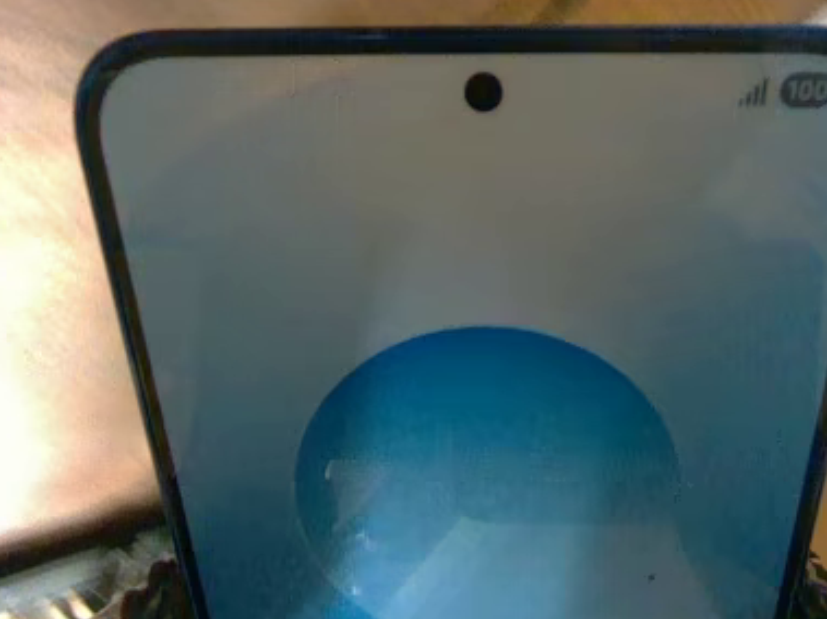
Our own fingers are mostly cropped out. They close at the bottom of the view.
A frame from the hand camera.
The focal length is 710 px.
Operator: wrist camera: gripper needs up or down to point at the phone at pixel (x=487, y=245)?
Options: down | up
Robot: up
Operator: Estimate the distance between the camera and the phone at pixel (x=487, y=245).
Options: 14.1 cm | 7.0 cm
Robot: 7.0 cm
